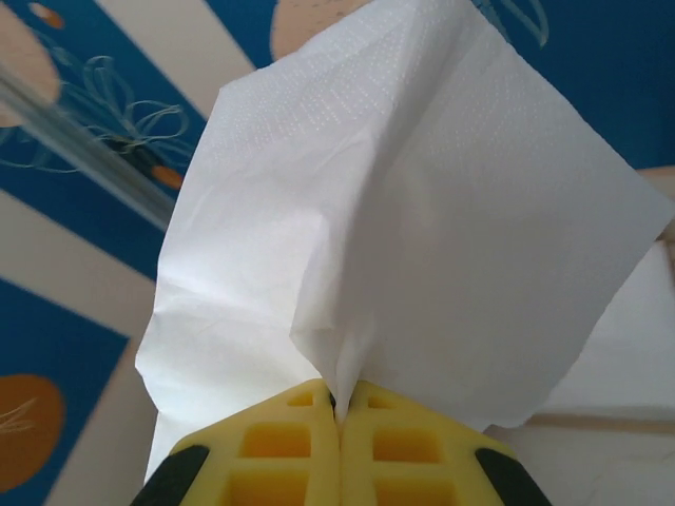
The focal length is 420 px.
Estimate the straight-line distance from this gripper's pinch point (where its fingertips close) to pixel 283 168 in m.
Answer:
0.060

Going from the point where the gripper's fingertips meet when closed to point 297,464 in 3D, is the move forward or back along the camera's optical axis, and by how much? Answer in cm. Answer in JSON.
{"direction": "back", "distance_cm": 3.5}

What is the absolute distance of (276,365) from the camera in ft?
0.334

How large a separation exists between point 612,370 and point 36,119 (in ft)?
2.724

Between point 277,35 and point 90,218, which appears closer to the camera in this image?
point 277,35

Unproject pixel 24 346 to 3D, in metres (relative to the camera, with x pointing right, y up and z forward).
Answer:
(-0.462, -0.139, 0.610)

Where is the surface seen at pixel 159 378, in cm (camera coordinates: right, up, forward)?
(-5.1, -3.7, 12.0)

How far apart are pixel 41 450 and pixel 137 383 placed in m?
0.168

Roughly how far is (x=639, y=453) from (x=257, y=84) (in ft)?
1.636

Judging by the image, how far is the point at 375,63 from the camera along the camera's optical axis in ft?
0.338

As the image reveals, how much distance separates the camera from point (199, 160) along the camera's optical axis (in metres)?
0.140

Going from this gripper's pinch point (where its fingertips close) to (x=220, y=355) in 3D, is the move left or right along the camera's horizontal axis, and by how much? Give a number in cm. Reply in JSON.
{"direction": "left", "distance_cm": 3.2}

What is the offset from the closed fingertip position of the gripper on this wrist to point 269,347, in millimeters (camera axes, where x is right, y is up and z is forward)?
(-18, 10, 9)

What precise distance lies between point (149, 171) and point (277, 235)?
701 mm

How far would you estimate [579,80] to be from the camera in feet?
1.222

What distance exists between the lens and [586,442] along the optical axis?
43.6 cm

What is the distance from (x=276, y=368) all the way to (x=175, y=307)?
40 mm

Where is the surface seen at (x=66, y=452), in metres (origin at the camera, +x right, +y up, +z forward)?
(-0.426, -0.317, 0.651)

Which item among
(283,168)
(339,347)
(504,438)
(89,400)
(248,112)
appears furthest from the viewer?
(89,400)

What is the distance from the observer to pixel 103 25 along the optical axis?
0.469m

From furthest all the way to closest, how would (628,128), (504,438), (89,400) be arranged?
1. (89,400)
2. (504,438)
3. (628,128)

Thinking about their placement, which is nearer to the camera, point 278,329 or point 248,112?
point 278,329

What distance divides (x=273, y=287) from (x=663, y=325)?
0.479 m

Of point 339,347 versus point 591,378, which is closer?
point 339,347

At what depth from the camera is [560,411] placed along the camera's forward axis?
0.420 metres

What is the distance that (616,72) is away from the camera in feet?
1.170

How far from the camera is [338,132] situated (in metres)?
0.101
